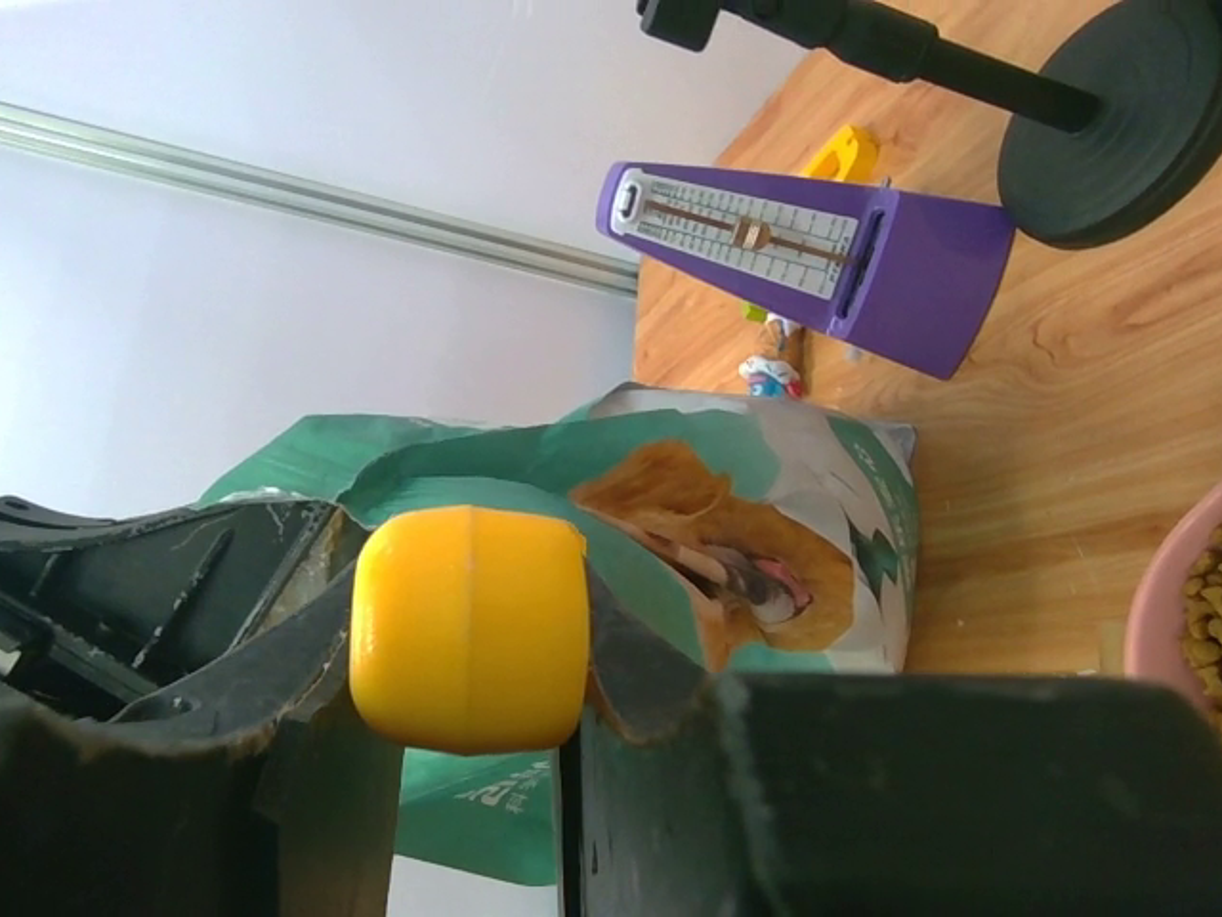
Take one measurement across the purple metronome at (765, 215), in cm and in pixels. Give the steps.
Physical size ≈ 20.3 cm
Edge pixels: (625, 162), (991, 301)
Apparent size = sqrt((991 - 625)^2 + (301 - 162)^2) = 392 px
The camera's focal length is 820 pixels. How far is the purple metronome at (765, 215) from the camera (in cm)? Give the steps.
Depth = focal length * physical size / apparent size = 820 * 20.3 / 392 = 42.5 cm
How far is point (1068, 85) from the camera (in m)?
0.35
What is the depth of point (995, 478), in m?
0.40
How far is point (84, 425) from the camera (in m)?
0.81
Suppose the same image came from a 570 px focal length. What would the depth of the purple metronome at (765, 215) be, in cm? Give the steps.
Depth = focal length * physical size / apparent size = 570 * 20.3 / 392 = 29.5 cm
